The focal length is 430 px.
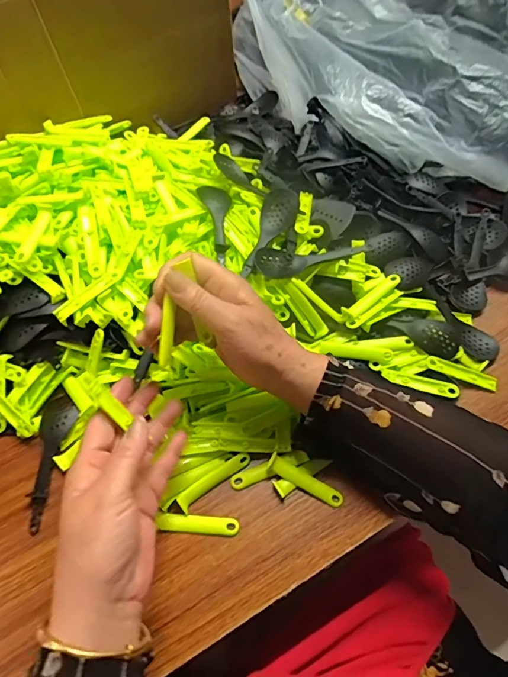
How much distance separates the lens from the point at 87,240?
447 mm

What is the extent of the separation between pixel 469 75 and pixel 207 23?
325 millimetres

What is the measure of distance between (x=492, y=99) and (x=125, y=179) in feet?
1.40

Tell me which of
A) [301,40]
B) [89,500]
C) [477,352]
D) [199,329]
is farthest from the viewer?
[301,40]

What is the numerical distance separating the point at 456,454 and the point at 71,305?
0.37m

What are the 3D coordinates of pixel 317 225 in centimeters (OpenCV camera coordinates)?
(7.1, -12.7, 47.9)

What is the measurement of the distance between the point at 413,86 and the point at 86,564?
1.999 ft

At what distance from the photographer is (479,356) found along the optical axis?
0.46 meters

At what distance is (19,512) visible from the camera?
0.40 m

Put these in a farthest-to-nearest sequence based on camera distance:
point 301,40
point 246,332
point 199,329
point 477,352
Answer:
point 301,40 → point 477,352 → point 199,329 → point 246,332

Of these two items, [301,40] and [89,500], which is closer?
[89,500]

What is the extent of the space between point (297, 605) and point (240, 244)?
16.39 inches

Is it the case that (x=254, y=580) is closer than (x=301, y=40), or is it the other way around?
(x=254, y=580)

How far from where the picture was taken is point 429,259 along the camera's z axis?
0.49 meters

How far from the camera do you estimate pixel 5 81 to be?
18.90 inches

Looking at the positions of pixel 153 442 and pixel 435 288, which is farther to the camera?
pixel 435 288

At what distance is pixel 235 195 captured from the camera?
1.606 ft

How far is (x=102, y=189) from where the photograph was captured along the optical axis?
0.48 m

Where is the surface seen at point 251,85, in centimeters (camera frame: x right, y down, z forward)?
(-0.3, -39.8, 67.2)

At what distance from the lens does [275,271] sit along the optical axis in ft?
1.48

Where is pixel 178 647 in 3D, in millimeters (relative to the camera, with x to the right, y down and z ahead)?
(-60, 245, 339)

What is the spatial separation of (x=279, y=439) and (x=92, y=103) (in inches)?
21.00

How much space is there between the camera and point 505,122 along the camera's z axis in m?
0.48
